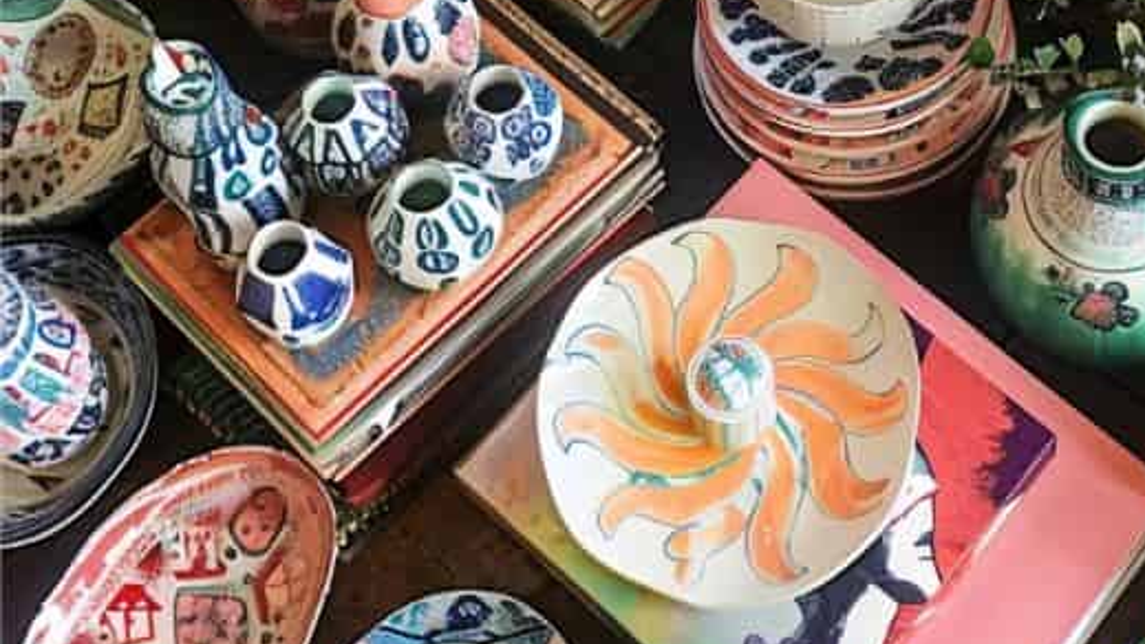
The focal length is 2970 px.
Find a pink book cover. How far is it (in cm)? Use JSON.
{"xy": [974, 603], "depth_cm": 154.9}
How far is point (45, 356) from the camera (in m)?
1.58
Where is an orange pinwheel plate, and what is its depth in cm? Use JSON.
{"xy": [731, 411], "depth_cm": 152.7}
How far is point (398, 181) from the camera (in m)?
1.58
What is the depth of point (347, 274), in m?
1.58
